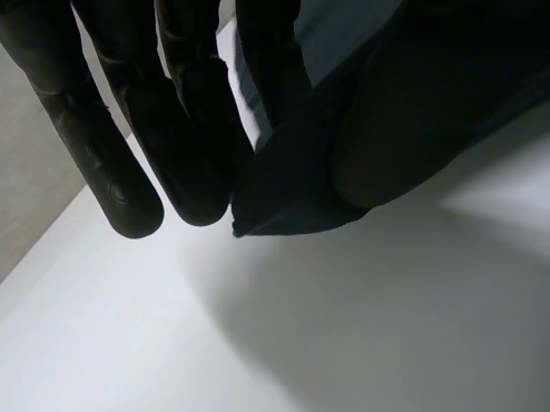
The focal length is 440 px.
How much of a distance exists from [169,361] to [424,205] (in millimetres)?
122

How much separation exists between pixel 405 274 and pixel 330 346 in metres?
0.03

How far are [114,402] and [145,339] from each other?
0.103ft

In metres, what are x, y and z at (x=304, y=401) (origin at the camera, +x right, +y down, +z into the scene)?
(0.009, 0.059, 0.130)

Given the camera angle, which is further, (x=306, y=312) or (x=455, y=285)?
(x=306, y=312)

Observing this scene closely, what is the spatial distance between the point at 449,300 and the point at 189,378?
0.335 ft

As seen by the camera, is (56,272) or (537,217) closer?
(537,217)

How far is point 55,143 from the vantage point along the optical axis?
544mm

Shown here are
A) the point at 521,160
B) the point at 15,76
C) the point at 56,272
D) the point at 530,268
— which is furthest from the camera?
the point at 15,76

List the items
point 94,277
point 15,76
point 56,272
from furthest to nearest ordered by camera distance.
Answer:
point 15,76
point 56,272
point 94,277

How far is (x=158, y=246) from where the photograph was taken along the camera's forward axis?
0.852 feet

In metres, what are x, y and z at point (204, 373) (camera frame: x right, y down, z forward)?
(-0.027, 0.065, 0.164)

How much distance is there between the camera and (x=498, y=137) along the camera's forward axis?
0.15m

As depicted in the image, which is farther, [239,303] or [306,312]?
[239,303]

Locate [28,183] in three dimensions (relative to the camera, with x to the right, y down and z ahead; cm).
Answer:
(-31.3, -2.9, 53.9)

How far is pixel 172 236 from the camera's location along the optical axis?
254 millimetres

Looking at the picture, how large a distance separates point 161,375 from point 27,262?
41.8cm

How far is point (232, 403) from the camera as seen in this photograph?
14.6 centimetres

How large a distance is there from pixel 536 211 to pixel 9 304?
1.580 feet

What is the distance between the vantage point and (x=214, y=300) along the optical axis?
19.2 centimetres

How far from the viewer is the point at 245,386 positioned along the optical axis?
0.482ft

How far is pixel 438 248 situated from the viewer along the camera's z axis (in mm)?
140

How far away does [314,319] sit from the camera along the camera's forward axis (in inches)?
5.87
